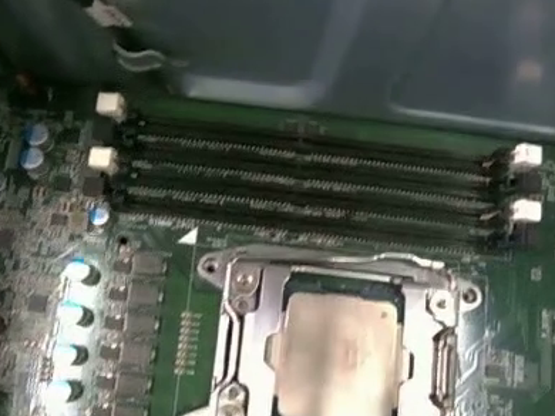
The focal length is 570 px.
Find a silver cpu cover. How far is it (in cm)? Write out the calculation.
Pixel: (336, 361)
Endpoints: (217, 354), (457, 369)
Apparent span = sqrt((457 - 217)**2 + (369 - 354)**2) = 240 px
Physical span ~ 8.3 cm
Depth = focal length * physical span / apparent span = 570 * 8.3 / 240 = 19.7 cm
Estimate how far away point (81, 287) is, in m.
0.197
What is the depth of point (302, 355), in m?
0.191
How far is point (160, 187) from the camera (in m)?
0.203
